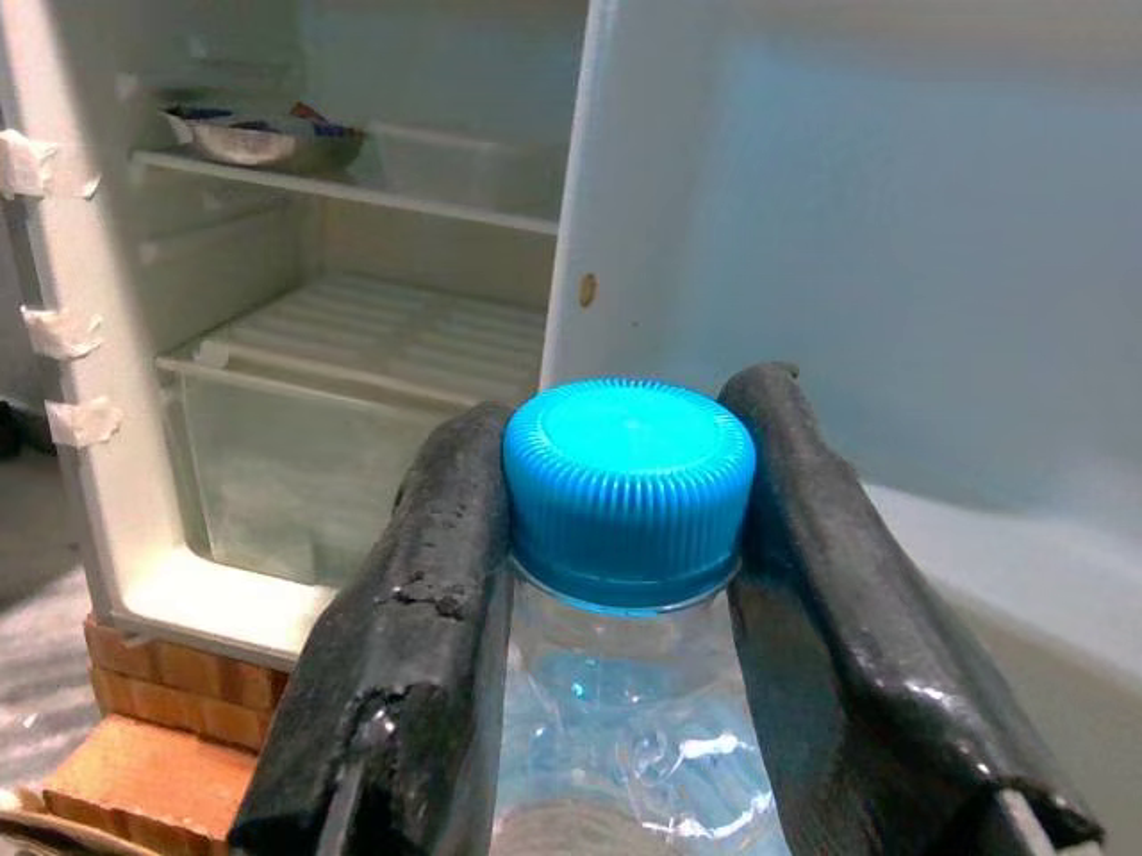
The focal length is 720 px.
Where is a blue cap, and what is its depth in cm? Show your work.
Position in the image: (628, 471)
Edge pixels: (511, 493), (748, 493)
Span in the image = 748 − 511 = 237 px
Physical span ≈ 2.6 cm
Distance from the camera = focal length × physical span / span in the image = 720 × 2.6 / 237 = 7.9 cm
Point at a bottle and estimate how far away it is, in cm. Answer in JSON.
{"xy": [628, 749], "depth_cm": 10.7}
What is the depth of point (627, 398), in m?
0.090
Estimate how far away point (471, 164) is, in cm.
52.0
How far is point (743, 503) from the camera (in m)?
0.078
